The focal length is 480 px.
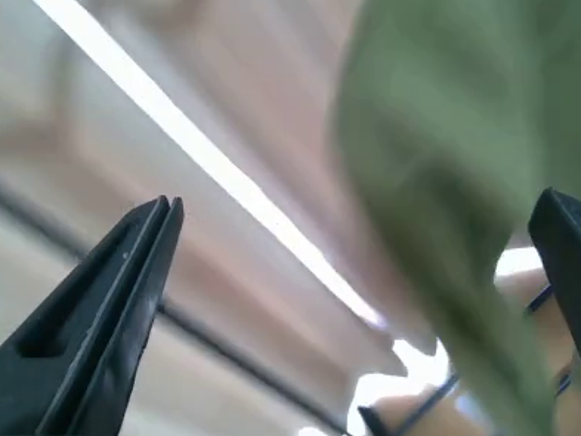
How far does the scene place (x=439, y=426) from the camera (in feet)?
3.35

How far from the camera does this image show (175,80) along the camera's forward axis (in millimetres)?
574

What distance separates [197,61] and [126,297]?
1.833 ft

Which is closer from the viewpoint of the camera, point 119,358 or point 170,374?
point 119,358

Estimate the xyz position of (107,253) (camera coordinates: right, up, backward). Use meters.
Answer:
(-0.047, -0.009, -0.128)

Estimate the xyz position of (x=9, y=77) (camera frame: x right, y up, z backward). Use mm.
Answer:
(-315, 158, -562)

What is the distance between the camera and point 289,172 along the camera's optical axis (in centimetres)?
73.9

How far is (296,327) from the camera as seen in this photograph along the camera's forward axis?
985 mm

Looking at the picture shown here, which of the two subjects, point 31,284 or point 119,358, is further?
point 31,284

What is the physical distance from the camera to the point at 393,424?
106.5 centimetres

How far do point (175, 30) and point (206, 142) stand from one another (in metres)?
0.14

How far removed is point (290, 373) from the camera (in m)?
1.00

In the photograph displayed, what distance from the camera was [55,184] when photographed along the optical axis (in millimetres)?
623

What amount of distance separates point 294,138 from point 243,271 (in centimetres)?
24.8

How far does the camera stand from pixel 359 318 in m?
0.97

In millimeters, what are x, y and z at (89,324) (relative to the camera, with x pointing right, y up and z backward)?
(-43, -23, -105)

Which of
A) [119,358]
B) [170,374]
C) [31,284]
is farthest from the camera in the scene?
[170,374]

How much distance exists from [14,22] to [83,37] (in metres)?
0.07

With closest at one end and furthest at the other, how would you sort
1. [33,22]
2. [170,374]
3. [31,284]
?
[33,22] < [31,284] < [170,374]

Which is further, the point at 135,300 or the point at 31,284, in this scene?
the point at 31,284

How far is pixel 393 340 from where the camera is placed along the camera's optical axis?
3.445 feet

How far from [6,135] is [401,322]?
793 mm

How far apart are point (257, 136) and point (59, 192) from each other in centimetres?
26.9
